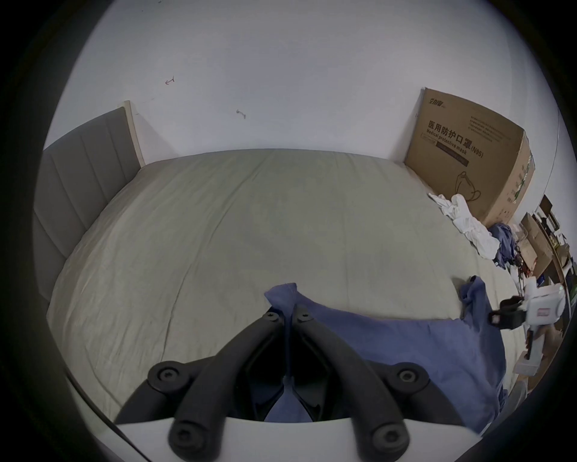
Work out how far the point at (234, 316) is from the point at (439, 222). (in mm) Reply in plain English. A straight line from the point at (234, 316) to the point at (439, 222) would be 635 mm long.
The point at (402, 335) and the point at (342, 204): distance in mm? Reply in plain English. The estimated distance from the point at (342, 204) to the point at (402, 335) is 336 mm.
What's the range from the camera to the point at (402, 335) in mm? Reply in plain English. Measured from the camera, the point at (402, 335) is 193 mm away.
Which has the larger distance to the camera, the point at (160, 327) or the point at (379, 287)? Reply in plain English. In terms of distance to the camera, between the point at (160, 327) and the point at (379, 287) the larger belongs to the point at (379, 287).
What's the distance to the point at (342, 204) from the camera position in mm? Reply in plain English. The camera's distance to the point at (342, 204) comes out to 435 mm.
